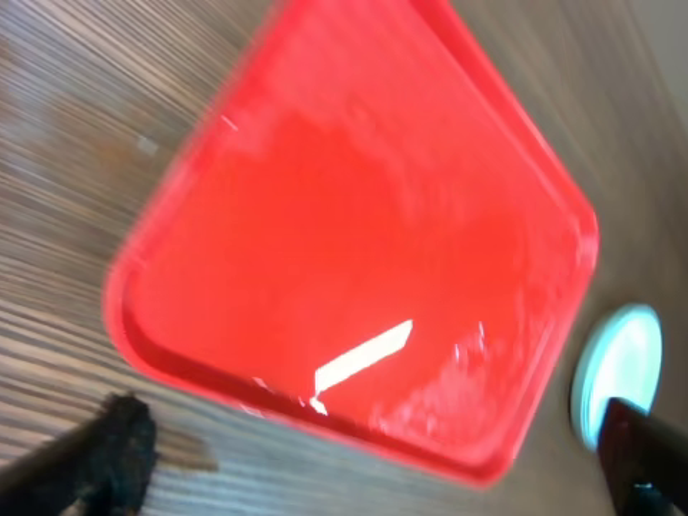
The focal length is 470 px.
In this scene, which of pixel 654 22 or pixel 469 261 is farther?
pixel 654 22

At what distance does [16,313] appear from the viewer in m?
0.223

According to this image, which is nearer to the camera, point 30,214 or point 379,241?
point 30,214

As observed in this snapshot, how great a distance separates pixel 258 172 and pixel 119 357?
0.125 metres

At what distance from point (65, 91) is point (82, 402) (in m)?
0.152

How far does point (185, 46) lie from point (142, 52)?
22 millimetres

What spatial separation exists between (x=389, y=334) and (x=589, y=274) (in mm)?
264

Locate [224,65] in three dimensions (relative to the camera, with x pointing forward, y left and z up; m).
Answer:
(0.258, 0.065, 0.105)

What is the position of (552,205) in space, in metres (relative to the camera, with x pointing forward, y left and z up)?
(0.447, -0.207, 0.052)

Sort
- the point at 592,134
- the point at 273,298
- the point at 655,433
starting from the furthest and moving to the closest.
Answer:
1. the point at 592,134
2. the point at 273,298
3. the point at 655,433

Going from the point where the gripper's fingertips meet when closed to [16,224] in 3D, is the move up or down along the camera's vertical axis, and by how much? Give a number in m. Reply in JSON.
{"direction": "up", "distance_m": 0.049}

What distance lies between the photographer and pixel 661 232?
60.7 centimetres

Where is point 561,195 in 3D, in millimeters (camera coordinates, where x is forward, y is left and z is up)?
(448, -216, 62)

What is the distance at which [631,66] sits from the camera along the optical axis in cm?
50.1

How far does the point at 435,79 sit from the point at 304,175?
131 mm

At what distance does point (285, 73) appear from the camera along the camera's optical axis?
0.907 ft

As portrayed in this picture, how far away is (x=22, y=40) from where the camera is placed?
210 mm

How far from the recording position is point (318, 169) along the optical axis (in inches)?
11.72

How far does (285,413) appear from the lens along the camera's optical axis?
298 millimetres

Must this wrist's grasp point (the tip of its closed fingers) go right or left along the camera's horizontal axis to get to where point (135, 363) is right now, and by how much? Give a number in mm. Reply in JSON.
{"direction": "left", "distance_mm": 109}

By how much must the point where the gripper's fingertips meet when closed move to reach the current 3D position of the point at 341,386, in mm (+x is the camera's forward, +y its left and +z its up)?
(239, 7, -58)

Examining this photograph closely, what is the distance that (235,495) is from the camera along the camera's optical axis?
30.1cm

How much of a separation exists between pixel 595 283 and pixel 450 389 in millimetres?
250

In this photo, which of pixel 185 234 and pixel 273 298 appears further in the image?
pixel 273 298

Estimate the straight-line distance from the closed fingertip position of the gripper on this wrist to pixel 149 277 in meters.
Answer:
0.190

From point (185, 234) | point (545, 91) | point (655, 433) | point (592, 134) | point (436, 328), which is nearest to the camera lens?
point (655, 433)

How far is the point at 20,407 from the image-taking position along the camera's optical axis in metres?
0.230
